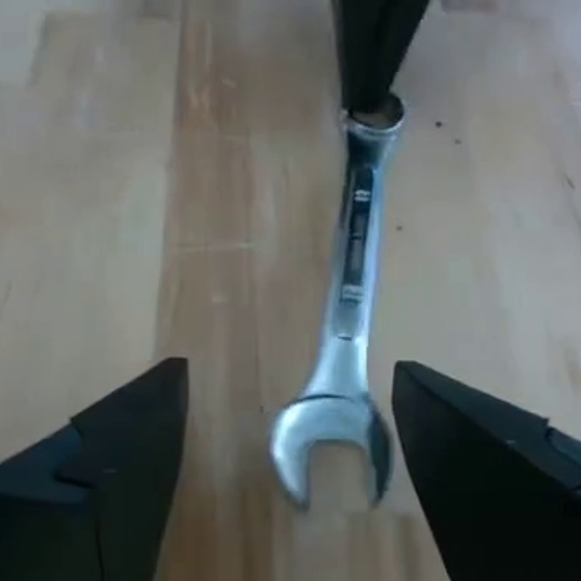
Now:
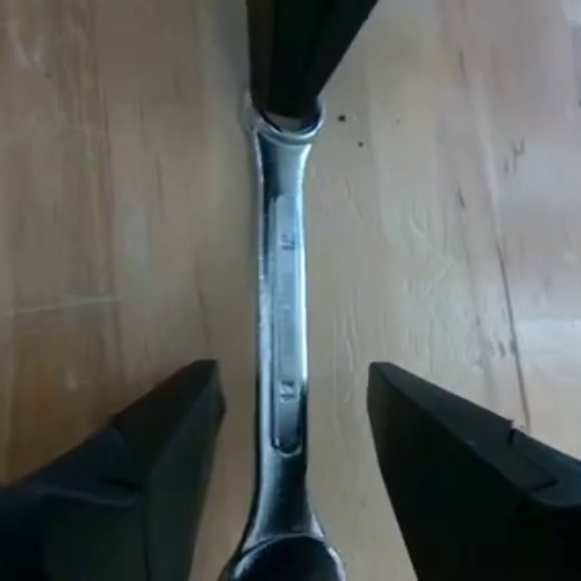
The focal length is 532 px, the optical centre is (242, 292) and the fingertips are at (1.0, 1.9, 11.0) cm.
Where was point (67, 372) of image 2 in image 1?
[212, 291]
